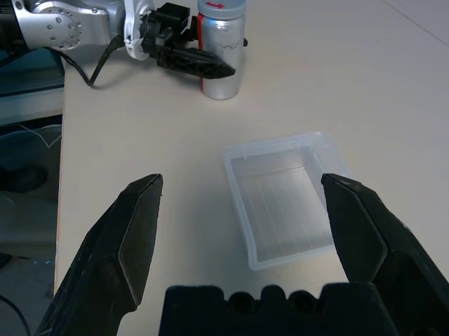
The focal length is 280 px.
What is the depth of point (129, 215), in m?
0.089
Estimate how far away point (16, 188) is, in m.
1.012
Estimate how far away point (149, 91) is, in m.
0.374
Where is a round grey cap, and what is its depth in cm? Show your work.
Location: (225, 10)
Opposite edges: (198, 9), (245, 9)
Size in the image = 245 - 198 = 47 px
True size ≈ 5.0 cm
Distance = focal length · true size / size in the image = 280 · 5.0 / 47 = 29.8 cm
